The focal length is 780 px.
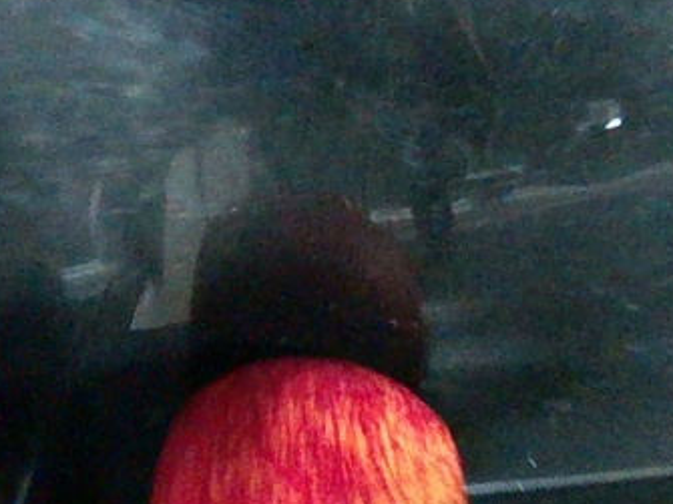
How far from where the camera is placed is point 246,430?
154 mm

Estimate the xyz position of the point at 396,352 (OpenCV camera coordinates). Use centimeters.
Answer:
(1.4, 2.4, 18.6)

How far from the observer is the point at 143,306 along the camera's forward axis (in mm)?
175

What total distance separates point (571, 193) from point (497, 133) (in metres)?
0.023

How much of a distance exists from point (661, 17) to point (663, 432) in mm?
114

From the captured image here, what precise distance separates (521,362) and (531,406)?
1.5 cm

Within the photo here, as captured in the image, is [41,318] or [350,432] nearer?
[350,432]

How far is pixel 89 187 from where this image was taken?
0.525ft

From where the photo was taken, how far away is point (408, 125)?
0.511ft

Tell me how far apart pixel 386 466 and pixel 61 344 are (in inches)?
3.17

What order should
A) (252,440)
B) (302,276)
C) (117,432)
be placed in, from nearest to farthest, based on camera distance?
(252,440), (302,276), (117,432)

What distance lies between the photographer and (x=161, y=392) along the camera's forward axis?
188mm

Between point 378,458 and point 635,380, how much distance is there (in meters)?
0.082

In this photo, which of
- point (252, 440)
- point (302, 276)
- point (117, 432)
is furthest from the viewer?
point (117, 432)

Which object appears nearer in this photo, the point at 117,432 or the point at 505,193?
the point at 505,193

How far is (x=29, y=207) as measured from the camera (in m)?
0.161

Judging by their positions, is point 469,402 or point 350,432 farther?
point 469,402

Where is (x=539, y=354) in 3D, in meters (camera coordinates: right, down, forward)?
(0.050, 0.025, 0.189)

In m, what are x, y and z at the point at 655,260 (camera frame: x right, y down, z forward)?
(0.073, 0.002, 0.177)

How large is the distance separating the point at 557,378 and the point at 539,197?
0.052m

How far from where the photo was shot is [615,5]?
5.74 inches

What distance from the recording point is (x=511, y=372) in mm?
192

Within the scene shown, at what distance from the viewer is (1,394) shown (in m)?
0.186
